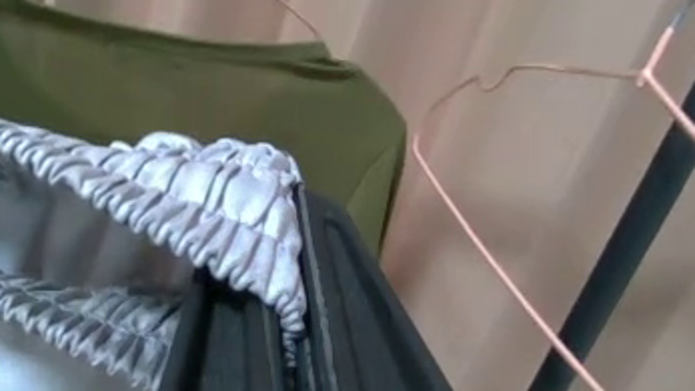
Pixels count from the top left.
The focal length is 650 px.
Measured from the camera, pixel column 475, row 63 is 58 centimeters away.
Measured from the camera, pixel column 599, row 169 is 59 centimeters away.
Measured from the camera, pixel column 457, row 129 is 61 centimeters away.
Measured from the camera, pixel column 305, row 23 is 60 centimeters away.
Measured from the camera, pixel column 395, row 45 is 59 centimeters away.
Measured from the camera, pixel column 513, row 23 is 57 centimeters away.
